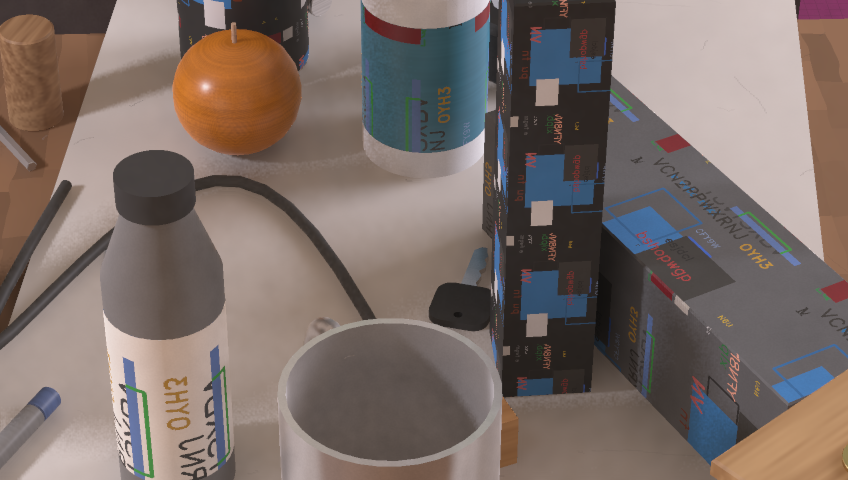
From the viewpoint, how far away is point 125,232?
85.2cm

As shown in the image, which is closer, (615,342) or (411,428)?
(411,428)

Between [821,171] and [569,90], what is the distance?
0.880 ft

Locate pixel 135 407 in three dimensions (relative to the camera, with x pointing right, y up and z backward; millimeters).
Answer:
(-112, -65, -890)

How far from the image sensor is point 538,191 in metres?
0.910

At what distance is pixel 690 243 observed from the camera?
0.952 meters

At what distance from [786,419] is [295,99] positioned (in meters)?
0.389

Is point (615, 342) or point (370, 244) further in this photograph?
point (370, 244)

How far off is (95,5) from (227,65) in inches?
20.86

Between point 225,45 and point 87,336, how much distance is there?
16.7 cm

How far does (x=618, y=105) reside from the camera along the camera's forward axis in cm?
103.3

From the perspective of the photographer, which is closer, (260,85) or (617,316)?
(617,316)

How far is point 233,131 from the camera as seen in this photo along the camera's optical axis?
1.085 m

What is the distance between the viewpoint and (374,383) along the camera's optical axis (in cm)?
89.1

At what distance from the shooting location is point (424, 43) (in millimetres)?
1055

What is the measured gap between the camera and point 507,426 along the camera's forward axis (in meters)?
0.928

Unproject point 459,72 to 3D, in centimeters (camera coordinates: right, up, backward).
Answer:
(1.7, 7.8, -107.0)
